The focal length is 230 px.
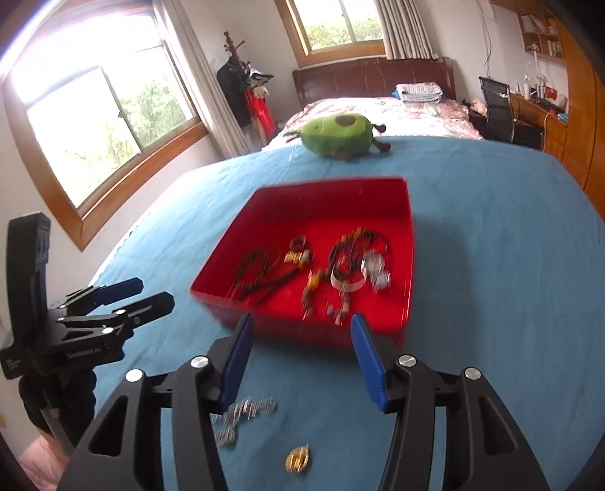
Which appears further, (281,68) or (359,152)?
(281,68)

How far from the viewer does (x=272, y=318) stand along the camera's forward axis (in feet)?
0.70

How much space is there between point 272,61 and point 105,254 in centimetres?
263.5

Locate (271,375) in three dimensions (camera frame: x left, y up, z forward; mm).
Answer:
(34, -131, 232)

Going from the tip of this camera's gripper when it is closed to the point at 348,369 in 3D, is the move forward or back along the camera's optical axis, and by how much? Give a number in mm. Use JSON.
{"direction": "forward", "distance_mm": 84}

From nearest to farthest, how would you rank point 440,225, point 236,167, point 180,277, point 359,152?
point 440,225 < point 180,277 < point 359,152 < point 236,167

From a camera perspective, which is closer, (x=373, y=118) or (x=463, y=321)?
(x=463, y=321)

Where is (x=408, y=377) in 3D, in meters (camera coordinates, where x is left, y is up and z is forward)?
(-0.037, -0.042, 0.067)

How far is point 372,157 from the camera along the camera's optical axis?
0.49 metres

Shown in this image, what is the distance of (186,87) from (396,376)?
2341mm

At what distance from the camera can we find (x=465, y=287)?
227 mm

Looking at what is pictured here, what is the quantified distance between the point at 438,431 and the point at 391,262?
0.698ft

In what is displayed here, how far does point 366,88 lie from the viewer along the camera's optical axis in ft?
6.46

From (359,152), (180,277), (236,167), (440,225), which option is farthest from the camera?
(236,167)

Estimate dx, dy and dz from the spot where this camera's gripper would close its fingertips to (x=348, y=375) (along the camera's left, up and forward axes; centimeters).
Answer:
(-4.5, -8.3, 8.1)

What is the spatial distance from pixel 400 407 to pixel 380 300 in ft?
0.67

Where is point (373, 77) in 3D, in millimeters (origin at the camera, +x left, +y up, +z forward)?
(-763, 1931, 1861)

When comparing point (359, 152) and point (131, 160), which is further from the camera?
point (131, 160)

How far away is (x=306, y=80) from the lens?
2112 mm

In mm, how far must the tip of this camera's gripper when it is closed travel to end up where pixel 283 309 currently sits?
162

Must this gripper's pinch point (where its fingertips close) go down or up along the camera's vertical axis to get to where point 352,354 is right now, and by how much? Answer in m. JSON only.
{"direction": "down", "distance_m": 0.065}

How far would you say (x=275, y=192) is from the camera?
387 millimetres

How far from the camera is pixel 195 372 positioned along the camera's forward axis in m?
0.07

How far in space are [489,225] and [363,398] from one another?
0.997 ft

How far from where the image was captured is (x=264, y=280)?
0.33m

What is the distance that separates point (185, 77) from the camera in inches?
53.20

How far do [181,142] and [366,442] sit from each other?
81.62 inches
